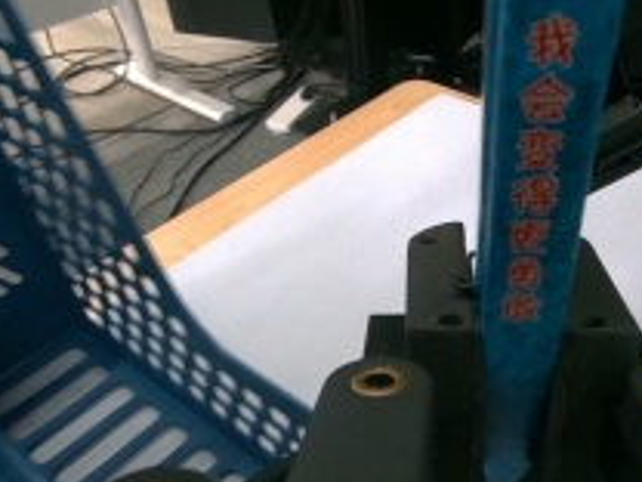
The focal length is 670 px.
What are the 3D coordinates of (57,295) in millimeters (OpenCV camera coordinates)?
(-152, 33, 430)

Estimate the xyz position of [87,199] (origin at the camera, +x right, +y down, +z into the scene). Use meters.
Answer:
(-0.098, -0.017, 0.315)

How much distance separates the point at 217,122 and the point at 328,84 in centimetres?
37.0

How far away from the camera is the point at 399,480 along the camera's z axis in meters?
0.060

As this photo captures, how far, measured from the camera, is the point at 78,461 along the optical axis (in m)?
0.372

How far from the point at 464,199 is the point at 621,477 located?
45.4cm

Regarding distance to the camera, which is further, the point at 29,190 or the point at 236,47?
the point at 236,47

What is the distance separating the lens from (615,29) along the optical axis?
5.7 cm

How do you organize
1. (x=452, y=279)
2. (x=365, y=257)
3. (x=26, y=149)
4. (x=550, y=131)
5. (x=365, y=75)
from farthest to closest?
(x=365, y=75) > (x=365, y=257) > (x=26, y=149) > (x=452, y=279) > (x=550, y=131)

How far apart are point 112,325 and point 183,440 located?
7.8 centimetres

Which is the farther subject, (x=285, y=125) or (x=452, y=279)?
(x=285, y=125)

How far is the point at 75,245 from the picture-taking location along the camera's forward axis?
0.367 metres

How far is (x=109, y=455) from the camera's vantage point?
1.221ft

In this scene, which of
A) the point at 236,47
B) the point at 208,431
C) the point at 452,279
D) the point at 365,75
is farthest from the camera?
the point at 236,47

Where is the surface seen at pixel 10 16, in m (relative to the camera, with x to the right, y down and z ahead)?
(-0.106, -0.078, 0.266)

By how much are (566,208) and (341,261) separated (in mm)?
410

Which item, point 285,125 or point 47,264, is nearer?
point 47,264

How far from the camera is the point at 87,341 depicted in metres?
0.438

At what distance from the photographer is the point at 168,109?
213.1cm

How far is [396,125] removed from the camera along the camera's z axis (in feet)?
2.028

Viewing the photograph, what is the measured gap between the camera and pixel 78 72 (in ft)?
7.729

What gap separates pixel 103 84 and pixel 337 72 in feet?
2.395

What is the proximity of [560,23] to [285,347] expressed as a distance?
373mm
